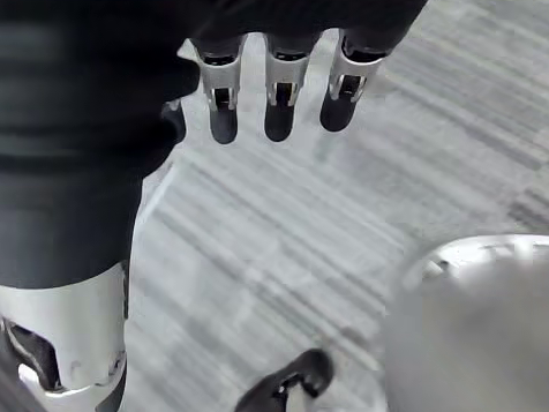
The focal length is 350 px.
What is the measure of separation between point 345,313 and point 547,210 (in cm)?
31.8

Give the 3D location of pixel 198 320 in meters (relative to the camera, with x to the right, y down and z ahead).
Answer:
(-0.130, 0.198, 0.584)

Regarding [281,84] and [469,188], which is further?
[469,188]

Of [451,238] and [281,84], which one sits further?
[451,238]

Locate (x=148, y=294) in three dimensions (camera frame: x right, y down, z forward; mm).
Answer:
(-225, 159, 593)

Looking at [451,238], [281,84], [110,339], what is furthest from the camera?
[451,238]

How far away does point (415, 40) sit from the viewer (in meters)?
0.590

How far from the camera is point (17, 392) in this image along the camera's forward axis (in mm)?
591

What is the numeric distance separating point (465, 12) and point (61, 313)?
70.0 centimetres

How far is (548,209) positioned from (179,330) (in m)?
0.592

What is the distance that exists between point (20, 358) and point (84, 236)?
0.100ft

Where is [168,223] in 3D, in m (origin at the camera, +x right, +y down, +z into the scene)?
(-0.187, 0.031, 0.599)

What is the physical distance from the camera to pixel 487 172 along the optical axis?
1.837 feet

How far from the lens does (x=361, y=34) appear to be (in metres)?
0.104

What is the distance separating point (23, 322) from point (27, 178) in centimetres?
3.1

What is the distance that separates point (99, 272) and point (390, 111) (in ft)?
1.907

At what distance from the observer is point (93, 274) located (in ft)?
0.213

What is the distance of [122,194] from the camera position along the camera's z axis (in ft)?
0.204

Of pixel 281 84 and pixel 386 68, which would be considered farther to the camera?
pixel 386 68

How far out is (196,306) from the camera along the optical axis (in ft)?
1.918

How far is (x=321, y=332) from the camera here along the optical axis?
0.563m

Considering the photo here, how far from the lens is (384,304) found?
1.823ft

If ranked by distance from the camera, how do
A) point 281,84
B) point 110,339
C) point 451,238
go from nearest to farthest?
1. point 110,339
2. point 281,84
3. point 451,238
